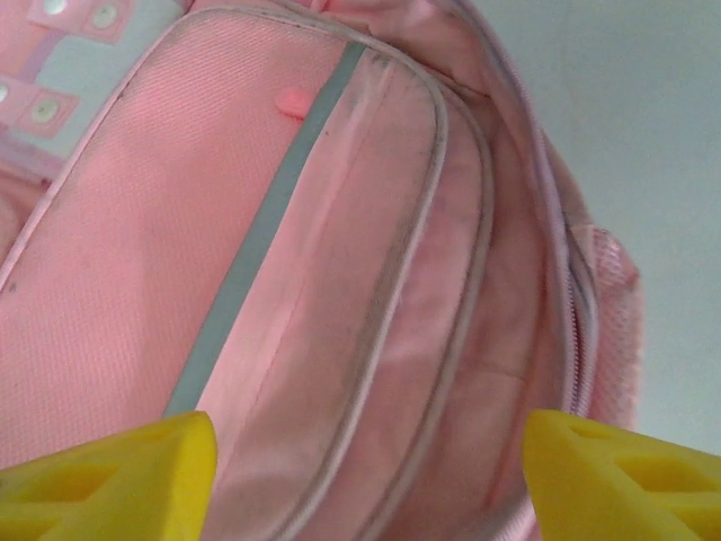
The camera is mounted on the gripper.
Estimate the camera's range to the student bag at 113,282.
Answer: Approx. 17.1 centimetres
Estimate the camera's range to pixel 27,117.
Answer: Approx. 21.7 centimetres
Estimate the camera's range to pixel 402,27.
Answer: Approx. 21.3 centimetres
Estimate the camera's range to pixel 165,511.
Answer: Approx. 7.3 centimetres
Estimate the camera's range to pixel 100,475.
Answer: Approx. 7.1 centimetres
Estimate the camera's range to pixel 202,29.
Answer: Approx. 21.1 centimetres
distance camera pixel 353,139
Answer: Approx. 17.6 centimetres
